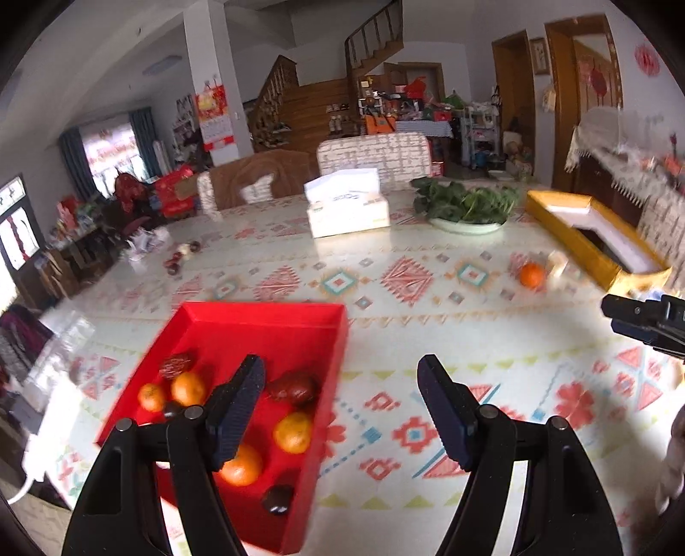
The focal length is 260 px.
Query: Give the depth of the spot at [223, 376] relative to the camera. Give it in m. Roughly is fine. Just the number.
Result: 0.25
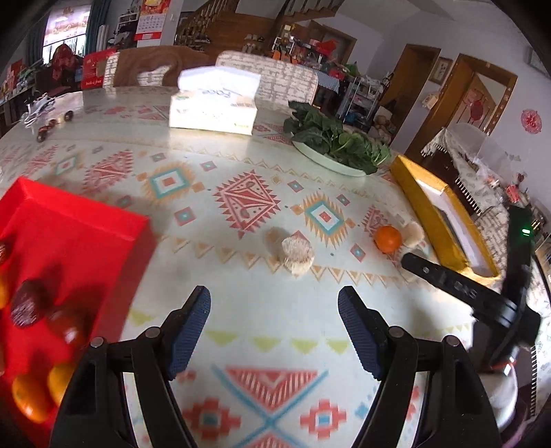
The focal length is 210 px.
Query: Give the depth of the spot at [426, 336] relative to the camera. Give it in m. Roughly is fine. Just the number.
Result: 0.17
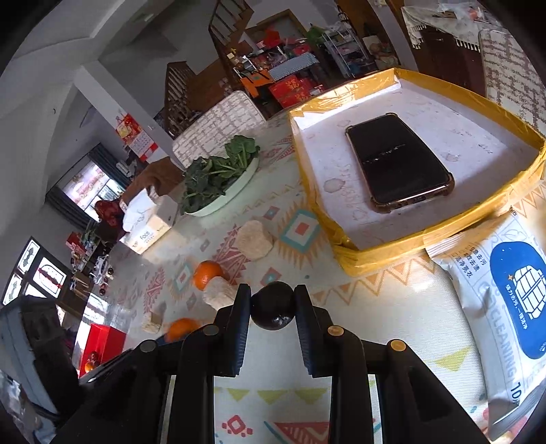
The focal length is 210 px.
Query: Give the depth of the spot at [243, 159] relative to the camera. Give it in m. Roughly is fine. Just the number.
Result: 0.31
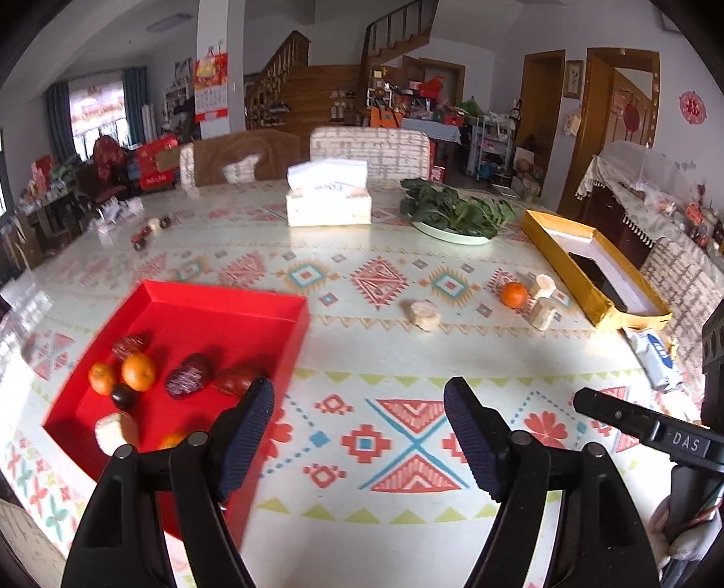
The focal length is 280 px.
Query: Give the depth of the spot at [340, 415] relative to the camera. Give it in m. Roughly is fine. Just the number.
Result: 0.21
